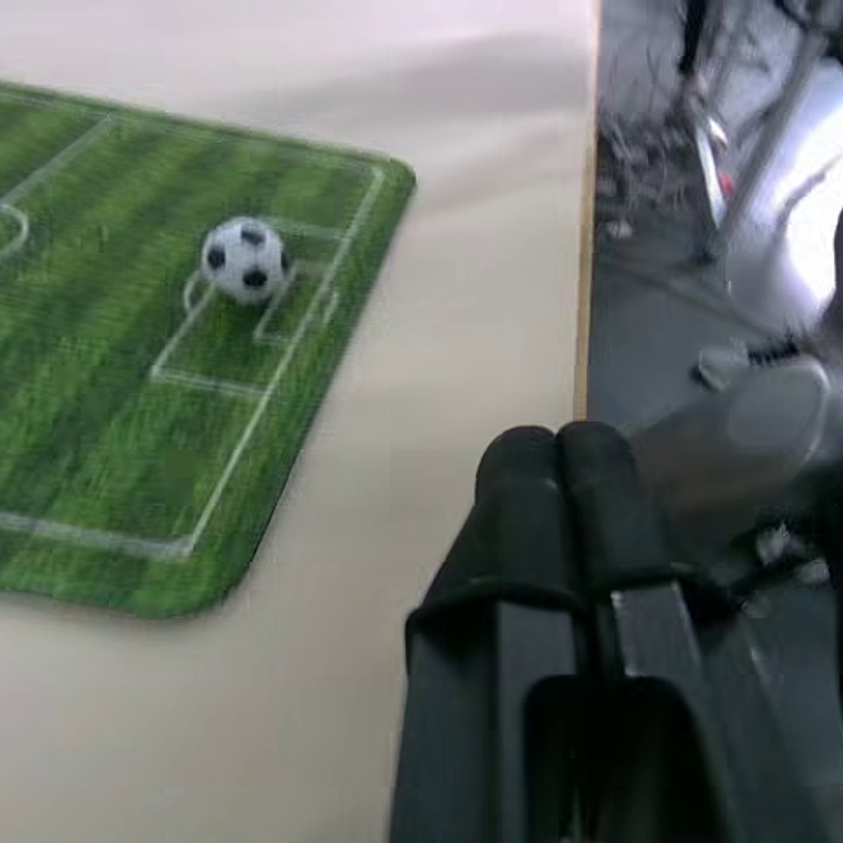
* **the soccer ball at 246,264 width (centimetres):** 2.4
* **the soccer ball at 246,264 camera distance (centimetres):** 19.2
